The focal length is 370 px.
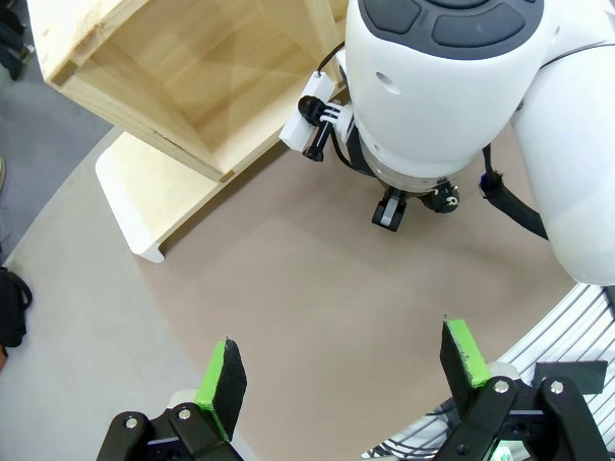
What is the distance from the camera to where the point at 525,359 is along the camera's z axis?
0.51 m

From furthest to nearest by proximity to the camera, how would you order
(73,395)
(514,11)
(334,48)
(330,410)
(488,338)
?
(73,395) > (330,410) > (488,338) > (334,48) > (514,11)

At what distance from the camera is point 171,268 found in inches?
20.73

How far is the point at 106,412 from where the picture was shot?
1.42 meters

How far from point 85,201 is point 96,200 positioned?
78mm

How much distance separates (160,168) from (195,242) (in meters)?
0.12

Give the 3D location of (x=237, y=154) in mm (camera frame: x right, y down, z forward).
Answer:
(-87, -94, 447)

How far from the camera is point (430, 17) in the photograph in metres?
0.11

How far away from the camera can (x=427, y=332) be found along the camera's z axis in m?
0.43

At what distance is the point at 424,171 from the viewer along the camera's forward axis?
0.678 feet

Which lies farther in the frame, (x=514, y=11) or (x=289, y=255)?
(x=289, y=255)

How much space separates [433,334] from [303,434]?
21.9 cm

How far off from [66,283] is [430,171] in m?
1.89

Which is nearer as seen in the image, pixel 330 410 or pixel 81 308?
pixel 330 410

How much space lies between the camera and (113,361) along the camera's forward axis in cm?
144.3

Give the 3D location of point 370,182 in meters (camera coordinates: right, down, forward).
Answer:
(0.083, -0.063, 0.476)

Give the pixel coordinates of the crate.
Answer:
(183, 67)

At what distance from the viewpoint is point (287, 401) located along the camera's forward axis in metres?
0.46
